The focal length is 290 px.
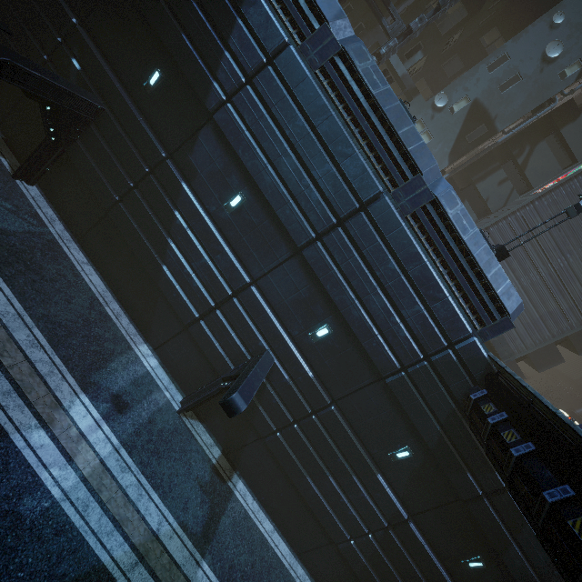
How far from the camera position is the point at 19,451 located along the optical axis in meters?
7.80

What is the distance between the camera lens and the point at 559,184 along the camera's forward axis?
59.8ft

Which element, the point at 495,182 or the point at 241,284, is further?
the point at 495,182

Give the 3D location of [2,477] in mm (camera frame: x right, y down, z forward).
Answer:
(-7209, 4666, 7266)

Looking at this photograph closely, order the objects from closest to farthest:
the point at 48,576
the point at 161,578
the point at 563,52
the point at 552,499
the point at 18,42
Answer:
1. the point at 552,499
2. the point at 48,576
3. the point at 161,578
4. the point at 18,42
5. the point at 563,52

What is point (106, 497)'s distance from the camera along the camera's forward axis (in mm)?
8859

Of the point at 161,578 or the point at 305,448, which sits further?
the point at 305,448

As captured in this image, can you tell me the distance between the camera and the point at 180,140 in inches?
448

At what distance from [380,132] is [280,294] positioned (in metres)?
6.87

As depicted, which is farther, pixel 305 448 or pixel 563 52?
pixel 563 52

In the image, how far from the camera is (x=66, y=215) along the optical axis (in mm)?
13031

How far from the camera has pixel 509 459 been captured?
7.59m

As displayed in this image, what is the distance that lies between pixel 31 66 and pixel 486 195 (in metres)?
25.9

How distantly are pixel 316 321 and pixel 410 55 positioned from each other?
21984mm

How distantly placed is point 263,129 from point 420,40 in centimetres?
1885

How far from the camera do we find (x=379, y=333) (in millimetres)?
11242

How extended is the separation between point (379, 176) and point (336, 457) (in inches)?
454

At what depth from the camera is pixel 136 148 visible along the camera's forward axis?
11.8 metres

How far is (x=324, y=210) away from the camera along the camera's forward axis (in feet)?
34.8

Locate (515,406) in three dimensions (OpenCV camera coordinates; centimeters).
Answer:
(663, 343, 861)

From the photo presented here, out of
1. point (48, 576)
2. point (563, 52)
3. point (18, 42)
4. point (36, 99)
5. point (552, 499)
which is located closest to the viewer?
point (552, 499)

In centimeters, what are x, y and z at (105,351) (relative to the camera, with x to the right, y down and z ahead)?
(-730, 238, 1143)

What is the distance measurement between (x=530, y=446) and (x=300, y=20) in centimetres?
1469
